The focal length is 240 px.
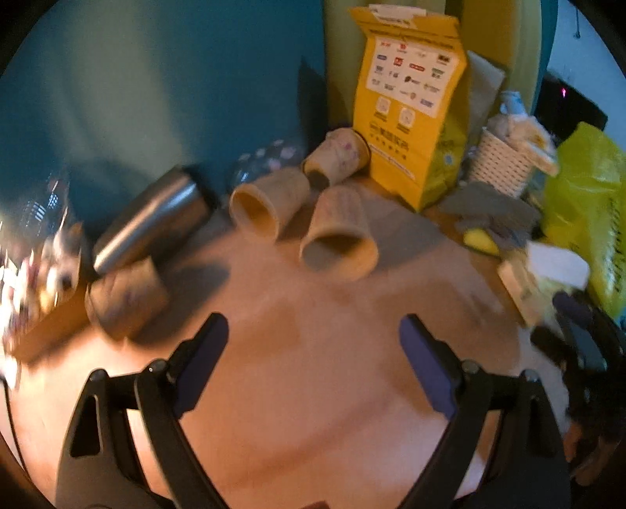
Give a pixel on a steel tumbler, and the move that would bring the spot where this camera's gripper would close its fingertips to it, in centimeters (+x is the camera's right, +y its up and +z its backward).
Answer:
[153,227], offset (-17.6, 6.5, -9.4)

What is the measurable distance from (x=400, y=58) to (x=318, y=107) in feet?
0.572

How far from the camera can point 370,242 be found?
0.726ft

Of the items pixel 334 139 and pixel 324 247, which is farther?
pixel 334 139

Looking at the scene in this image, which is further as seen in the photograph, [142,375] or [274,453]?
[274,453]

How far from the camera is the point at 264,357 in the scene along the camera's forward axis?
20.0cm

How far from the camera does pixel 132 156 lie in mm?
238

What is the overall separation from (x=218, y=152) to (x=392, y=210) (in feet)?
0.811

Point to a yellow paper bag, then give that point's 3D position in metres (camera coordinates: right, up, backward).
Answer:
(411, 102), at (0.113, 0.173, -0.216)

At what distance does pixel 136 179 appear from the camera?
26.8 centimetres

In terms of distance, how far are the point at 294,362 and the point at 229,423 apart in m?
0.083

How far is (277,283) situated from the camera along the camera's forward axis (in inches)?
9.72

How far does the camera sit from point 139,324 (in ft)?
0.626

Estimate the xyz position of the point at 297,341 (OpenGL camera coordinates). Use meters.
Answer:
(-0.013, -0.079, -0.209)

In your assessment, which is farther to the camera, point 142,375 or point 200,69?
point 200,69

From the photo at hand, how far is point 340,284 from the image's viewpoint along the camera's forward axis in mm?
245

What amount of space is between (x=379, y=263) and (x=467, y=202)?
5.60 inches

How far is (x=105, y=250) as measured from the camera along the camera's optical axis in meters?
0.198

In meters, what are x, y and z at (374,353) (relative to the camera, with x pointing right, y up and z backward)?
(0.056, -0.090, -0.200)
